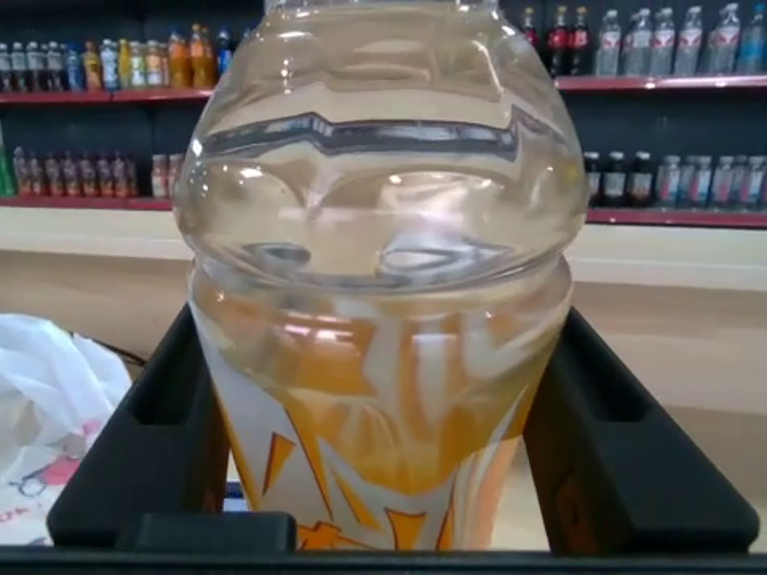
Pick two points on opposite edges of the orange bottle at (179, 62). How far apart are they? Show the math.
Real size ≈ 19.0 cm
Opposite edges: (179, 35), (179, 87)
Size in the image = 87 - 35 = 52 px
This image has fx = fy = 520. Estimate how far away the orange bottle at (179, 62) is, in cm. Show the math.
Distance from the camera = focal length × real size / size in the image = 520 × 19.0 / 52 = 190.0 cm
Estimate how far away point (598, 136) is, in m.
1.866
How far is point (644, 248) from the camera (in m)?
0.440
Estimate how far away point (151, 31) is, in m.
2.091
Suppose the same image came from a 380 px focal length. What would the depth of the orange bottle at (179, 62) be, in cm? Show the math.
Distance from the camera = focal length × real size / size in the image = 380 × 19.0 / 52 = 138.8 cm
